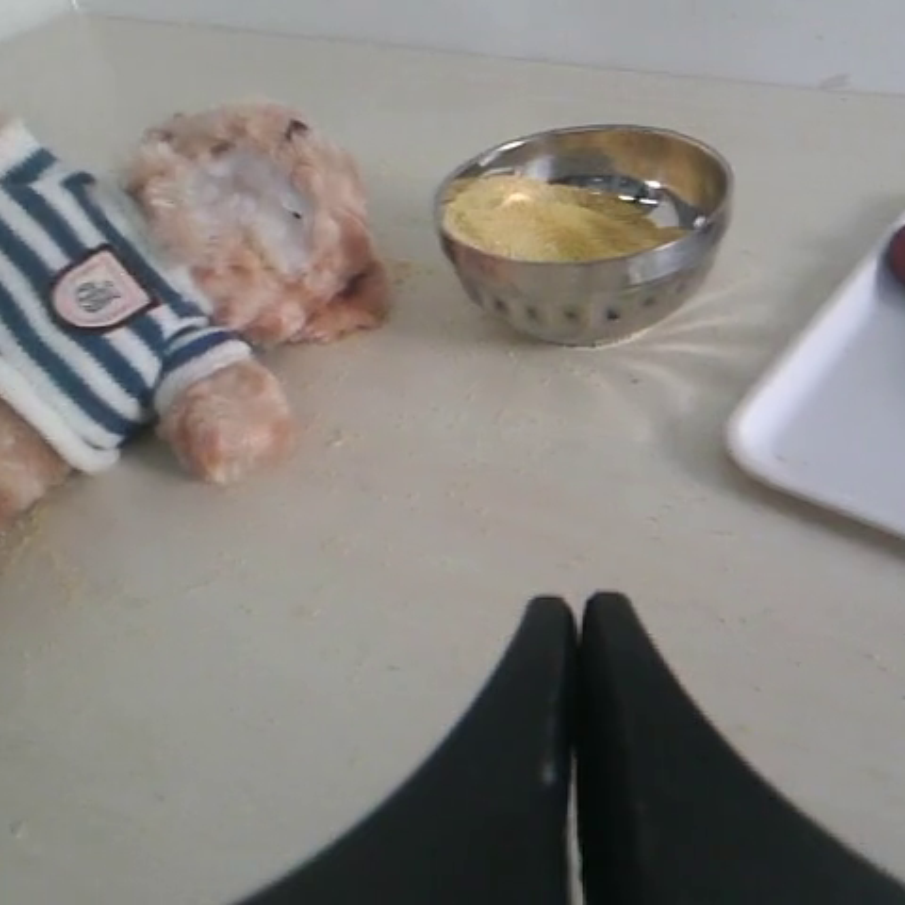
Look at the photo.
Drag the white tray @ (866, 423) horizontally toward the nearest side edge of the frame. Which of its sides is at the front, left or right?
right
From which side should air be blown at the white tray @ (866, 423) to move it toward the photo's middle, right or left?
right
